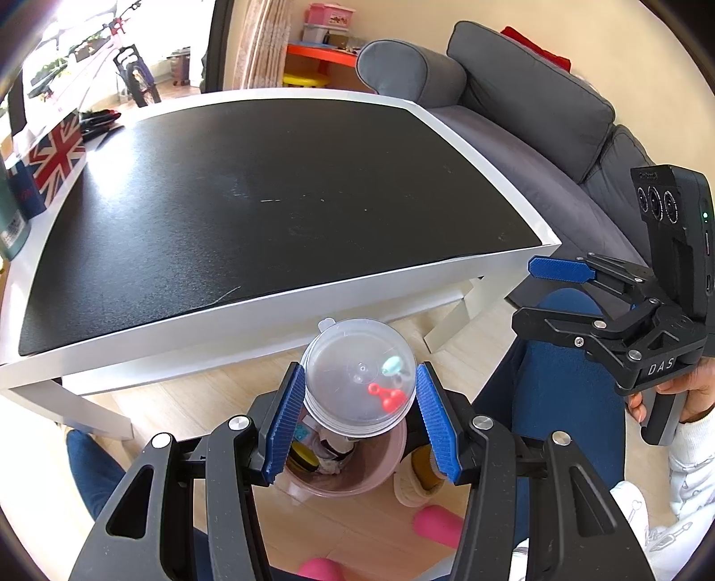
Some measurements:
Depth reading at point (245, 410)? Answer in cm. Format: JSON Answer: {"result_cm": 52.5}
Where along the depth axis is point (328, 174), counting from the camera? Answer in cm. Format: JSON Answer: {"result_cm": 28.0}
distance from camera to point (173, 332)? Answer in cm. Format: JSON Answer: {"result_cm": 16.2}
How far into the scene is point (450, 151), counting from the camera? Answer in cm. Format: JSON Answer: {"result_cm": 42.4}
